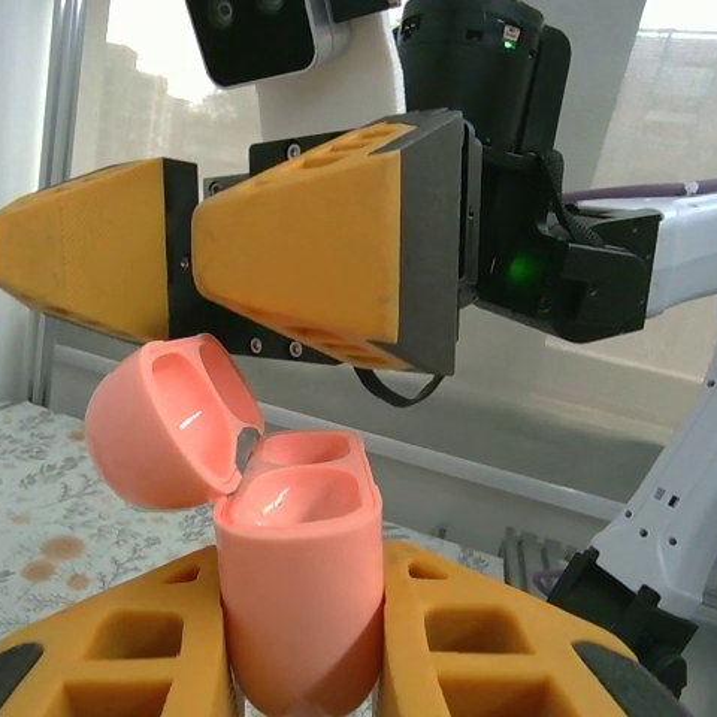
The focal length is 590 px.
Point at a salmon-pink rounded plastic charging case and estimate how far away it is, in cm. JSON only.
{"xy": [175, 436], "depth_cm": 6.8}
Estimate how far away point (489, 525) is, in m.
0.823
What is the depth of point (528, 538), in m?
0.769
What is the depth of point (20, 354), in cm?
91.9
